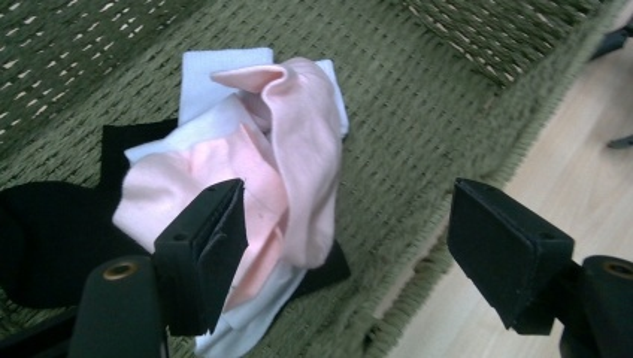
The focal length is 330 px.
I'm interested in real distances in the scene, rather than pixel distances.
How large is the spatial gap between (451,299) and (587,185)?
0.531ft

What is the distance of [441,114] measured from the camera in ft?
0.893

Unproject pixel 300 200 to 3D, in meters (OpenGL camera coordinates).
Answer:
(-0.008, -0.011, -0.165)

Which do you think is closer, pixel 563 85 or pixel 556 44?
pixel 563 85

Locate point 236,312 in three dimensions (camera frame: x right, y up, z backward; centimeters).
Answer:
(-4.4, -7.3, -17.6)

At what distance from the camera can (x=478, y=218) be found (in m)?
0.085

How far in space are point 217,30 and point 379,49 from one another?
0.453 feet

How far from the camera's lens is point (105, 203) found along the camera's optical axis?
0.207 metres

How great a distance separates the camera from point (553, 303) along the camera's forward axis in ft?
0.226

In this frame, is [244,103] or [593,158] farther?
[593,158]

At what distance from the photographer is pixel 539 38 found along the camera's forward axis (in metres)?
0.229

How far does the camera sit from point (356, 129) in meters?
0.260

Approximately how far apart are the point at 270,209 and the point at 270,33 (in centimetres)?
16.9

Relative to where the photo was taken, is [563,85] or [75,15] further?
[75,15]

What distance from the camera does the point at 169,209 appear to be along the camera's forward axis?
0.167 meters

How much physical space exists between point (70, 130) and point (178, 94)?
3.14 inches

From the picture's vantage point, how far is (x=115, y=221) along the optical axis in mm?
173

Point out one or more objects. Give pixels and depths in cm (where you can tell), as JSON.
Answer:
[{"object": "pink cloth", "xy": [288, 158], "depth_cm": 17.1}, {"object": "black cloth", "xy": [52, 230], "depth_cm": 20.4}, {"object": "white cloth", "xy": [226, 70]}]
